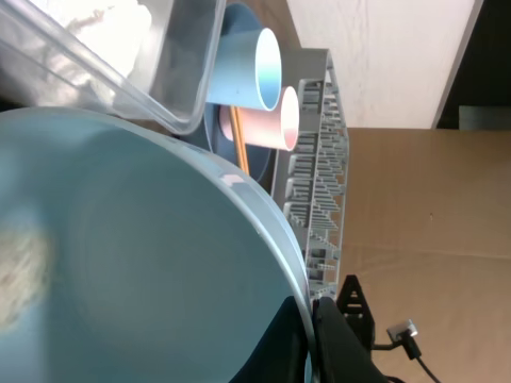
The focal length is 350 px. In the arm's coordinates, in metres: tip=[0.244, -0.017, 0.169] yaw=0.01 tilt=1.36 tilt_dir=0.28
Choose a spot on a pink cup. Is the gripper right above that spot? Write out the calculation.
Pink cup: at (270, 127)
Spot straight below the gripper: (23, 277)
Gap right in the picture ≈ 0.298 m
Gap up in the picture ≈ 0.050 m
Picture right, in the arm's axes = (cos(yaw), sin(yaw)) = (cos(0.01), sin(0.01)) = (1.000, 0.010)
Picture up, in the arm's axes = (-sin(yaw), cos(yaw)) = (-0.010, 1.000)
Move = gap right × picture right + gap up × picture up = 0.298 × (1.000, 0.010) + 0.050 × (-0.010, 1.000) = (0.297, 0.053) m
New position = tip + move = (0.244, -0.017) + (0.297, 0.053) = (0.541, 0.036) m
Length of the move = √(0.297² + 0.053²) = 0.302 m
Lined up (within 0.02 m)? 0.302 ≥ 0.02, so no
